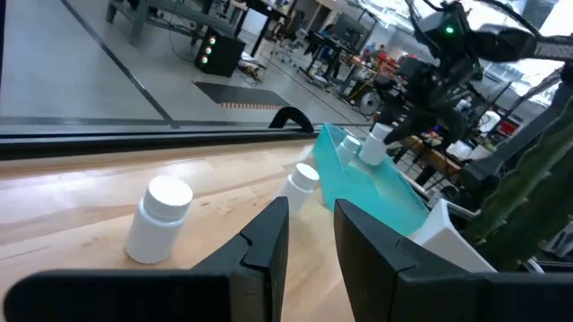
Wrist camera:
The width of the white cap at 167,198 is 3.3 cm.
